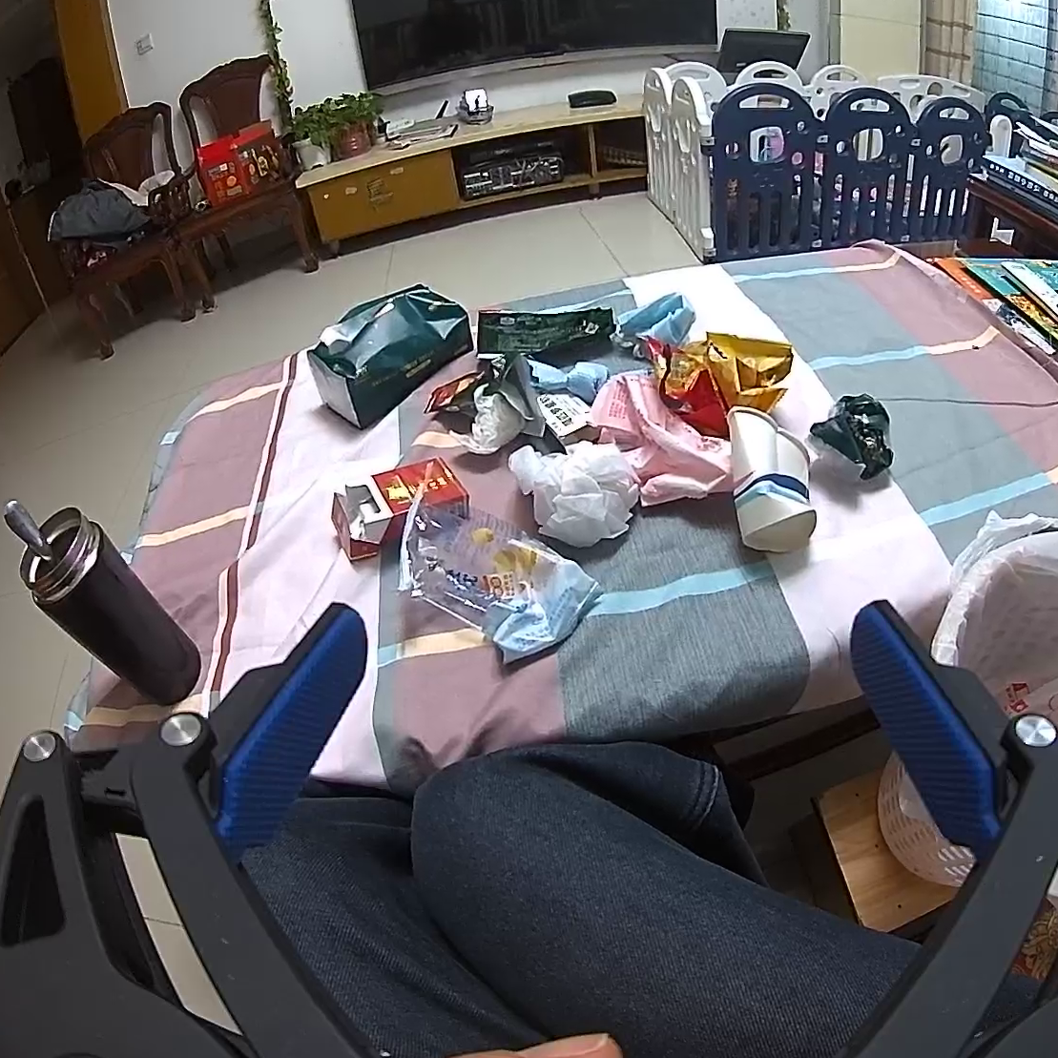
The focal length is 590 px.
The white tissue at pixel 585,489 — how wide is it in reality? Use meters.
0.076m
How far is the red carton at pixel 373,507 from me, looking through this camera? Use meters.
0.411m
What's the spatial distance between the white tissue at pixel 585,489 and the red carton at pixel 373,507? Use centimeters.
16.1cm
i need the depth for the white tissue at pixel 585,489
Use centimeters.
39.5cm
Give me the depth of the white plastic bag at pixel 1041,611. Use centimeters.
35.3cm
